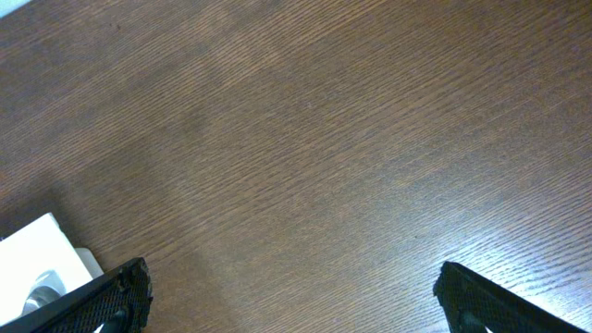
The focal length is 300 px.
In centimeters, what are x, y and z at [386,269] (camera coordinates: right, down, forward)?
(7.6, 8.5, 24.5)

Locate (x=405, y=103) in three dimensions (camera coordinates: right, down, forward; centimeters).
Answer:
(9.1, -5.1, 24.4)

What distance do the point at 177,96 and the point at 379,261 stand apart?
0.708 ft

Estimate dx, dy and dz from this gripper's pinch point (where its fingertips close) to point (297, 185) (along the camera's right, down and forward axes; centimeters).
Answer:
(0.4, -1.8, 15.2)

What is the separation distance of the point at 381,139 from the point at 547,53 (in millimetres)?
150

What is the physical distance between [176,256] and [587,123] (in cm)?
35.3

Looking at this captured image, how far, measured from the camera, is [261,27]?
0.247 metres

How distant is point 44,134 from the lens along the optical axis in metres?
0.253

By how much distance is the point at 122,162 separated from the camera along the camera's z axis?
0.251 meters

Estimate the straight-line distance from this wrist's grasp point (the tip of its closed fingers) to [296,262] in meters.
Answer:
0.159

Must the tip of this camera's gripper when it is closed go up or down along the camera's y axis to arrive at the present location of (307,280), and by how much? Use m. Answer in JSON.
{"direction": "down", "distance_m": 0.060}

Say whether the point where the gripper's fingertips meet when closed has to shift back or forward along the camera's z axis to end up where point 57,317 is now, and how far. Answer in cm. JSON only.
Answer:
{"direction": "back", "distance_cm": 3.6}

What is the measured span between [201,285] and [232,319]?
0.039m

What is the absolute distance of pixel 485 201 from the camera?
24.2 cm

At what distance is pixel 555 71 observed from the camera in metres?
0.240

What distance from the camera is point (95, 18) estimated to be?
0.251 m

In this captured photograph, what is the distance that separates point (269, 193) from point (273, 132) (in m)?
0.050

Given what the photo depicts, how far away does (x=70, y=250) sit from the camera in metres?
0.202

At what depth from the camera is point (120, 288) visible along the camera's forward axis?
0.256 ft

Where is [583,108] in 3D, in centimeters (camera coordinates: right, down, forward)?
(23.3, -4.6, 24.0)

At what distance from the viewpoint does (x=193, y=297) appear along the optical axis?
250mm

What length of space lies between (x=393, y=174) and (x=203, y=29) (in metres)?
0.198
